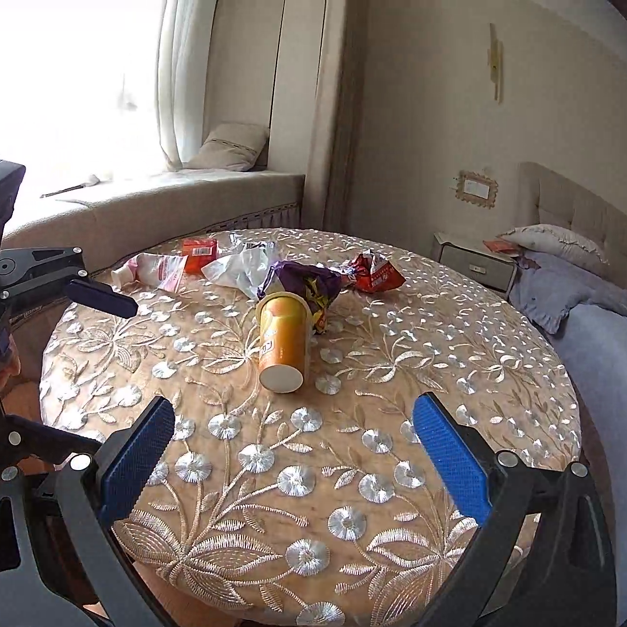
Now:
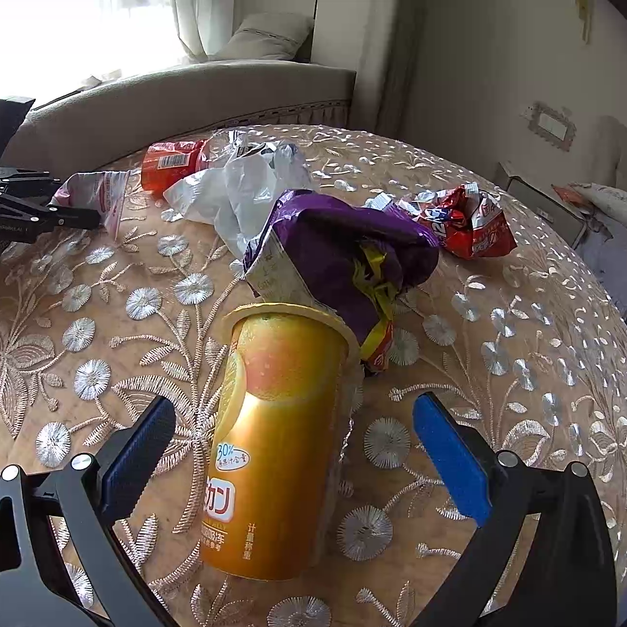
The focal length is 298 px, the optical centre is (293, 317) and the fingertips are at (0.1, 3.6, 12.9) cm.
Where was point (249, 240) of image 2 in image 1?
[257, 286]
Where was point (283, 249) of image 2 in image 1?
[278, 278]
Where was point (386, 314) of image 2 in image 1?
[321, 307]
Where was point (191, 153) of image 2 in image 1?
[212, 247]
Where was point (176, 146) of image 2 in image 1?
[200, 242]
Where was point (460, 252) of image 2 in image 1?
[366, 288]
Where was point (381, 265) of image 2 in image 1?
[317, 288]
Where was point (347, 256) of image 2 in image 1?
[303, 285]
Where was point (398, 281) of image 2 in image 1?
[325, 295]
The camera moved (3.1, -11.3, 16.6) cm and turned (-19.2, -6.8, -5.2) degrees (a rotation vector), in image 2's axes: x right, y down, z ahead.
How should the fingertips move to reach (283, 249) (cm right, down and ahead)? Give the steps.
In image 1: (278, 278)
Lens distortion: small
Corrected for the turn = (278, 278) rotated by (19.2, 6.8, 5.2) degrees = (323, 168)
Disparity in y = 168 - 249 = -81 px
Pixels from centre = 168 - 317 = -149 px
Depth = (focal length * move down - pixels from centre * move ahead) / disparity = (298 * (-11.3) - (-149) * 16.6) / (-81) = (-3367.4 - (-2473.4)) / (-81) = -894 / (-81) = 11.0 cm
Right of the camera = (x - centre x) * depth / focal length = (283 - 293) * 11.0 / 298 = -0.4 cm
Down from the camera = (y - centre y) * depth / focal length = (249 - 317) * 11.0 / 298 = -2.5 cm
Offset = (right, down, depth) - fingertips = (-0.4, -2.5, 11.0) - (0.1, 3.6, 12.9) = (-0.5, -6.1, -1.9) cm
Between the fingers? no
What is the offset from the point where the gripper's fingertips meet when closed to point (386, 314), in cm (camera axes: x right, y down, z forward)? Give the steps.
In image 1: (321, 307)
Lens distortion: small
Corrected for the turn = (321, 307) rotated by (19.2, 6.8, 5.2) degrees = (367, 205)
Disparity in y = 205 - 314 = -109 px
Pixels from centre = 205 - 317 = -112 px
Depth = (focal length * move down - pixels from centre * move ahead) / disparity = (298 * (-11.3) - (-112) * 16.6) / (-109) = (-3367.4 - (-1859.2)) / (-109) = -1508.2 / (-109) = 13.8 cm
Right of the camera ≈ 4.5 cm
Down from the camera ≈ -0.1 cm
Offset = (right, down, depth) - fingertips = (4.5, -0.1, 13.8) - (0.1, 3.6, 12.9) = (4.4, -3.7, 0.9) cm
Between the fingers? no
